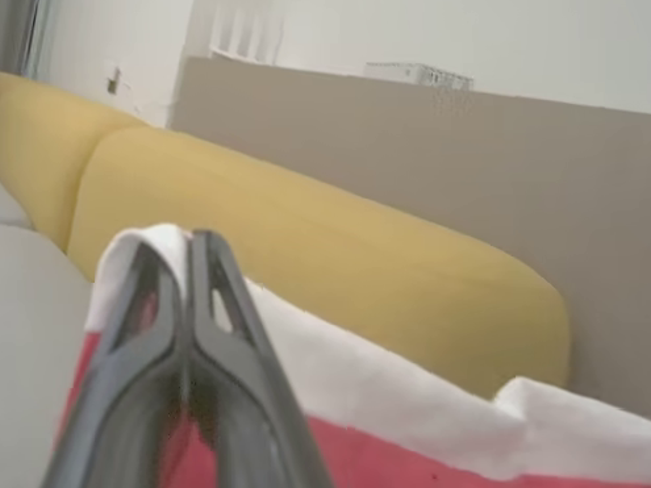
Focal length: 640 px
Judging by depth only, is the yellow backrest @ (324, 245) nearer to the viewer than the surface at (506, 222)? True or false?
True.
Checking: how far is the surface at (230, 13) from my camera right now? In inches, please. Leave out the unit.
77
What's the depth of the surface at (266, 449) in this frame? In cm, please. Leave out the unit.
7
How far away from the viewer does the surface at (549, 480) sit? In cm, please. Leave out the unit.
24
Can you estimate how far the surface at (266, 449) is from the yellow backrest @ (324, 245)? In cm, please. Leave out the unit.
81
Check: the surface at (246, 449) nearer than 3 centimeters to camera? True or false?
False.
